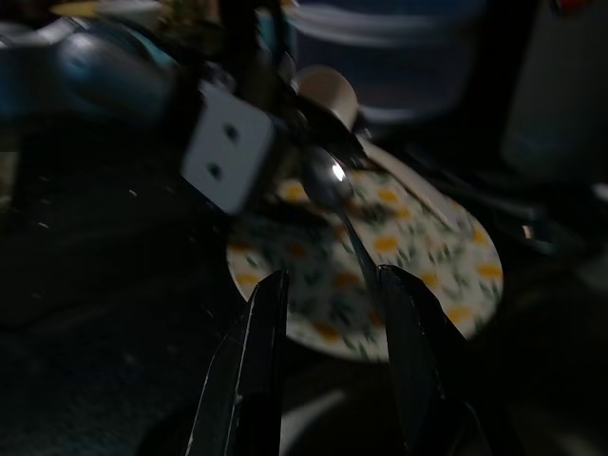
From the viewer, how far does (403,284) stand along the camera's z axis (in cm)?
9.5

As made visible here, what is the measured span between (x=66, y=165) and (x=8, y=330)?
215mm

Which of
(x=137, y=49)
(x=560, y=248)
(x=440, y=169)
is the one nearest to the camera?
(x=137, y=49)

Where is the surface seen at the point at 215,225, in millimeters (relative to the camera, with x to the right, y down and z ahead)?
(-75, 5, 325)

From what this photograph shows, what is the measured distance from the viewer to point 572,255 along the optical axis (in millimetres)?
306

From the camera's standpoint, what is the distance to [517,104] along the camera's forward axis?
1.183 feet

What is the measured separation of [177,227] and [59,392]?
149mm

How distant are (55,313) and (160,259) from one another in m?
0.075

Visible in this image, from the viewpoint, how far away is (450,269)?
0.280 m

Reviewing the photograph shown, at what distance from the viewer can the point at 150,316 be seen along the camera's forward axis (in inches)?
9.70

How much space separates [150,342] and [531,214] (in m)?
0.309

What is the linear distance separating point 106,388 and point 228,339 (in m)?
0.173

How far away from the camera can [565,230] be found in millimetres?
311

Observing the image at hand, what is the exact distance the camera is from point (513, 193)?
343 mm

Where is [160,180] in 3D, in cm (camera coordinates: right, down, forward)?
(-14.4, -3.8, 38.2)

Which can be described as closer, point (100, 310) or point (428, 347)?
point (428, 347)

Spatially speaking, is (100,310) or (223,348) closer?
(223,348)

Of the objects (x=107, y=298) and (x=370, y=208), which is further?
(x=370, y=208)

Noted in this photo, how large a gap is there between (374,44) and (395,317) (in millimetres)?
391

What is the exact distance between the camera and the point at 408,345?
3.22 inches

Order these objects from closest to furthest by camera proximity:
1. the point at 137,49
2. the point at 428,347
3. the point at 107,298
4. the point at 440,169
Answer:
1. the point at 428,347
2. the point at 137,49
3. the point at 107,298
4. the point at 440,169

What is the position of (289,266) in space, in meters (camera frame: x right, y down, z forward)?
(-0.010, 0.035, 0.281)

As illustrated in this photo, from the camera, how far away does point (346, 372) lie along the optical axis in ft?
0.761
